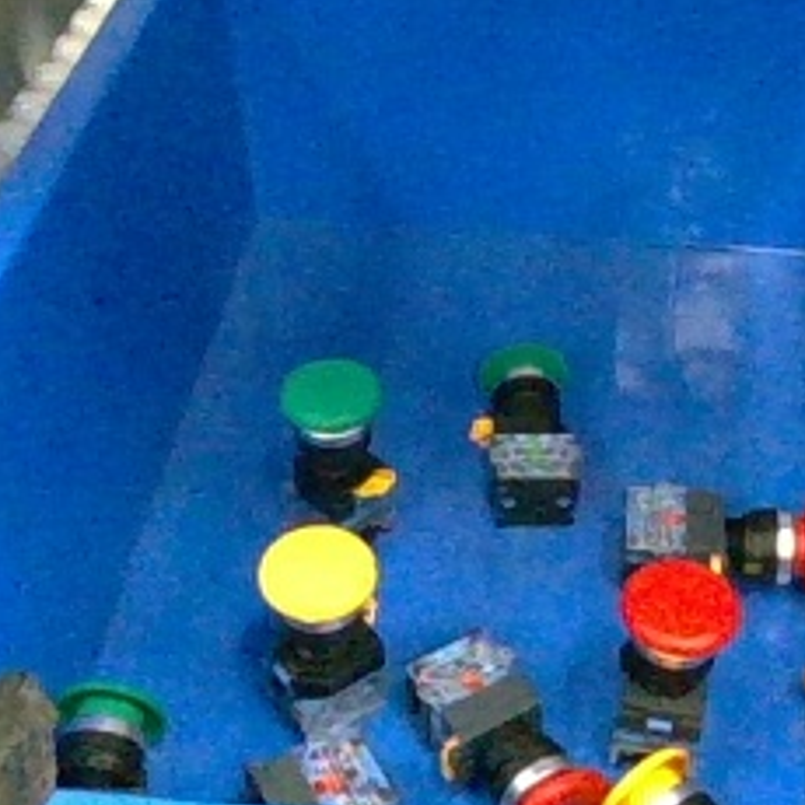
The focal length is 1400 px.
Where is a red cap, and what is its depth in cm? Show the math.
Location: (680, 607)
Edges: (621, 610), (740, 610)
Apparent size = 740 - 621 = 119 px
Real size ≈ 3.9 cm
Depth = focal length × real size / apparent size = 1400 × 3.9 / 119 = 45.9 cm
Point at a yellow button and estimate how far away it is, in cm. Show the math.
Location: (316, 572)
Edges: (260, 575), (376, 575)
Apparent size = 376 - 260 = 116 px
Real size ≈ 3.8 cm
Depth = focal length × real size / apparent size = 1400 × 3.8 / 116 = 45.9 cm
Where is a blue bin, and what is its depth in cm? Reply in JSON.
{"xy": [736, 162], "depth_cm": 69.6}
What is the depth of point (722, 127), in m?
0.686
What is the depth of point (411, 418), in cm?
62.5
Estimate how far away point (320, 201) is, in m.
0.725
